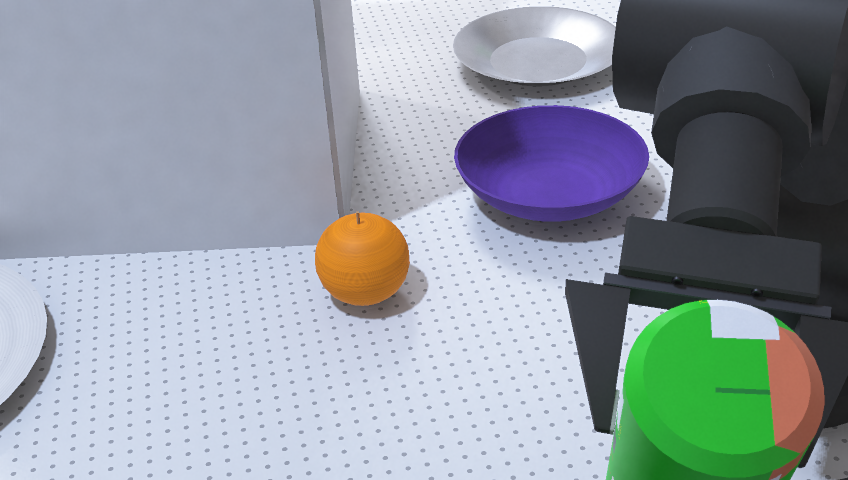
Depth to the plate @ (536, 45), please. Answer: 1.209 m.
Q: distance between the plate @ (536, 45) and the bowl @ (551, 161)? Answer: 0.235 m.
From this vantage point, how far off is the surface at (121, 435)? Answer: 0.773 m.
